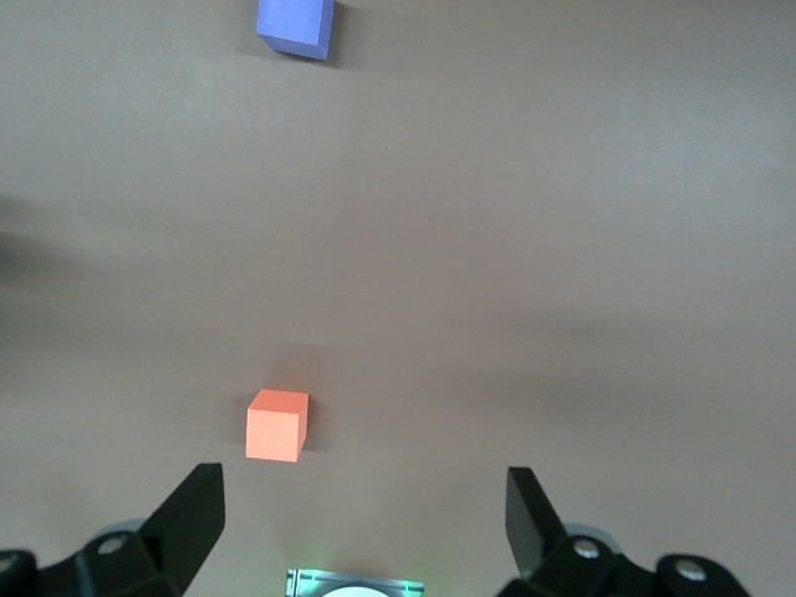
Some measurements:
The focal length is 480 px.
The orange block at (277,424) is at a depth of 56.0 centimeters.
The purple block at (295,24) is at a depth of 45.3 centimeters.
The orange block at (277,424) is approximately 6.9 centimeters in width.
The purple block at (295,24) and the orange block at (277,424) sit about 42.3 centimeters from each other.
